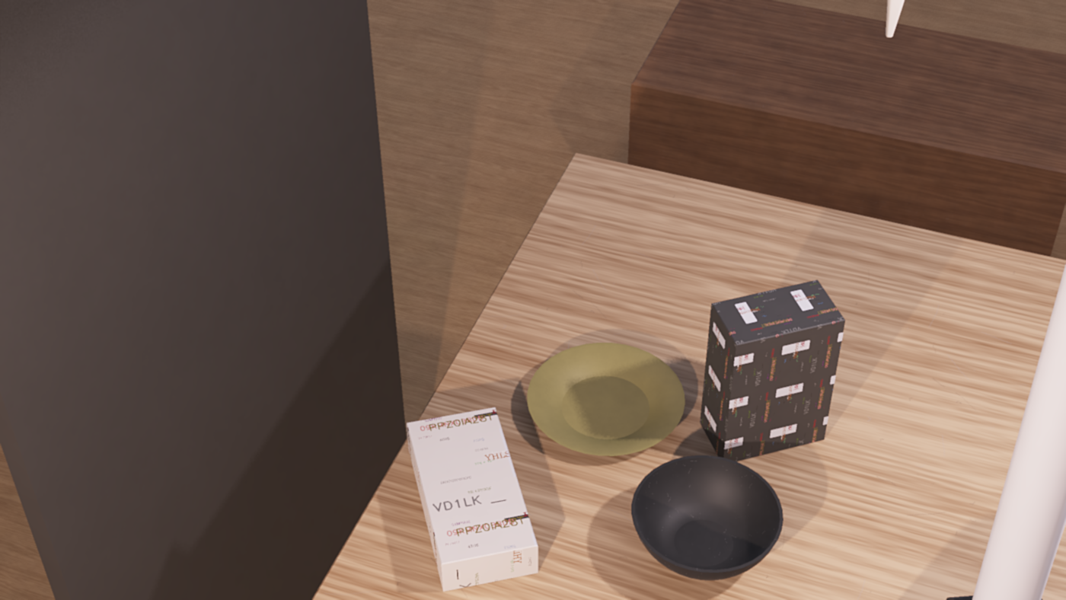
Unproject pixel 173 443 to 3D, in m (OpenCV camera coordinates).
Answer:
(-0.374, 0.150, 1.609)

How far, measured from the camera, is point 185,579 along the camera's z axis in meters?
1.711

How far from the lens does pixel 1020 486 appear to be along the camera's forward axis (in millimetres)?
1074

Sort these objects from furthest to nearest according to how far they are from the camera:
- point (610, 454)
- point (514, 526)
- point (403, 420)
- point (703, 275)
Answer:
1. point (403, 420)
2. point (703, 275)
3. point (610, 454)
4. point (514, 526)

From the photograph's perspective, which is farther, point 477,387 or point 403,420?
point 403,420

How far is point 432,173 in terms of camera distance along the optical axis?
3.114m

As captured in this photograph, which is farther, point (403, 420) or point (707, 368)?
point (403, 420)

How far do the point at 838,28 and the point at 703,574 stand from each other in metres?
1.735

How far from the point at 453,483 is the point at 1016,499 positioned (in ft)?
1.697

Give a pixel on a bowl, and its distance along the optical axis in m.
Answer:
(706, 516), 1.409 m

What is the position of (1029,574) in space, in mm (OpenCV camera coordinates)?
(360, 199, 1120)

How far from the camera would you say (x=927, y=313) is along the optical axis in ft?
5.302

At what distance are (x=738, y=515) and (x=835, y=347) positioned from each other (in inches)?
6.91

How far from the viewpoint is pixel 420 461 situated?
141.6cm

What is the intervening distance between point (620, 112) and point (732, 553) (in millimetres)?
1988

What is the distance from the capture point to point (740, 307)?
139.0 centimetres

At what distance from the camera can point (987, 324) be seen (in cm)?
160.2

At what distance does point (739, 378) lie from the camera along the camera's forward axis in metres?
1.385
